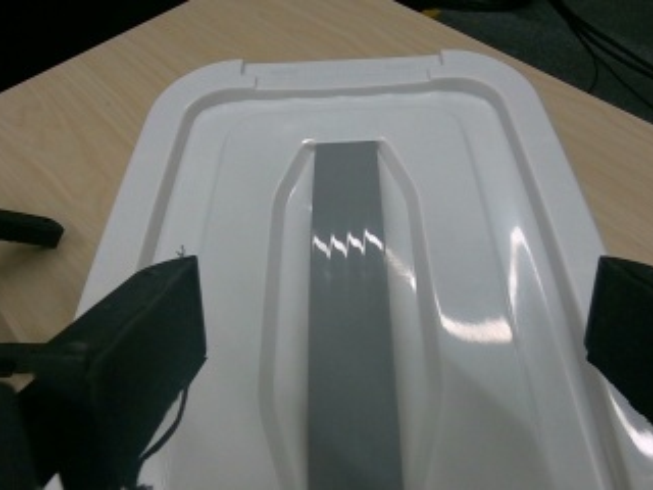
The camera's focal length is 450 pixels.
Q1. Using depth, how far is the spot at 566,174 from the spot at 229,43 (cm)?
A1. ~38.0 cm.

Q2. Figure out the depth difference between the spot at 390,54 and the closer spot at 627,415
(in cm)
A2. ~29.6 cm.

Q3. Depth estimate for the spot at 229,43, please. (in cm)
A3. ~44.9 cm.

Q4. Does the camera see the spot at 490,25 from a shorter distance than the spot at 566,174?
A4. Nope.

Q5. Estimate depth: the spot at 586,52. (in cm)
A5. ~137.3 cm.

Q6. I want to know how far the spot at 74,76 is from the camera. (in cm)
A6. ~44.0 cm.

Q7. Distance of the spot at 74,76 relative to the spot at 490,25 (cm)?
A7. ~144.2 cm.

